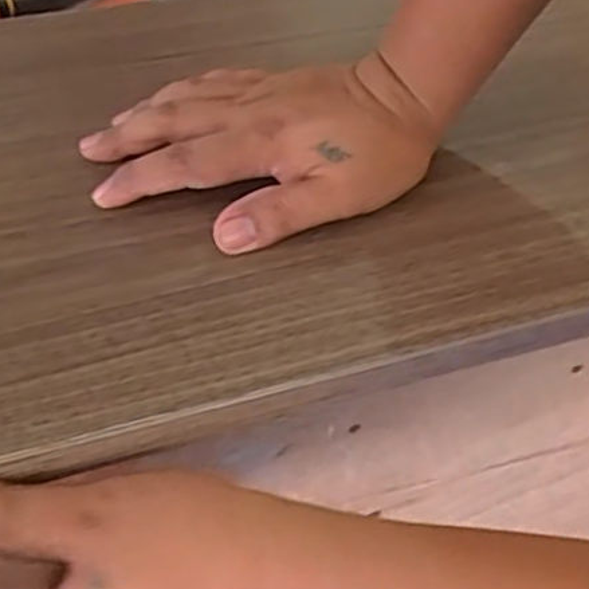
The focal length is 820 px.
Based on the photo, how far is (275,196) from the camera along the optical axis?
36.7 cm

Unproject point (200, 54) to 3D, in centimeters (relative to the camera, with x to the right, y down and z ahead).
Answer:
(-5.8, -14.8, 49.7)

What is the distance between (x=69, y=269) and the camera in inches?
14.68

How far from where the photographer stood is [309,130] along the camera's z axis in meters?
0.372

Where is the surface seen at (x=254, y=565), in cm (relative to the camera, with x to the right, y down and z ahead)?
(-1.3, 9.0, 28.6)

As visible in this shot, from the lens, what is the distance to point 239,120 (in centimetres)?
39.0

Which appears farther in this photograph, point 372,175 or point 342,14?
point 342,14

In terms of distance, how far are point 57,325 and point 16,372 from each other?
26mm

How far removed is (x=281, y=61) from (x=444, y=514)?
0.948 ft

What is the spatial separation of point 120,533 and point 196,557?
0.028 m

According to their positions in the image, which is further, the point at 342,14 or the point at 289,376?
the point at 342,14

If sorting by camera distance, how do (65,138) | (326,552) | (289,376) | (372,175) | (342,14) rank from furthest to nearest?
(342,14) > (65,138) > (372,175) > (289,376) > (326,552)

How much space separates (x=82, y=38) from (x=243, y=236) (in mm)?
231

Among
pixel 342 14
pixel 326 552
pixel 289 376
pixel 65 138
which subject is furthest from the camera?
pixel 342 14

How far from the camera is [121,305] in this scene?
35.5cm

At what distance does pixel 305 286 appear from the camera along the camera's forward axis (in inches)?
14.16

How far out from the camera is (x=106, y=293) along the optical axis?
1.182 ft

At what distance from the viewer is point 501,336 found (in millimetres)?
340

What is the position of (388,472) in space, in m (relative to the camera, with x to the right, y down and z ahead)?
(0.050, 0.093, 0.438)

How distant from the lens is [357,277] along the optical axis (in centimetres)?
36.4

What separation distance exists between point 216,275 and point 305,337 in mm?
53

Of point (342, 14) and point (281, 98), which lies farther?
point (342, 14)

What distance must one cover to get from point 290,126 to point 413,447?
17.7 centimetres
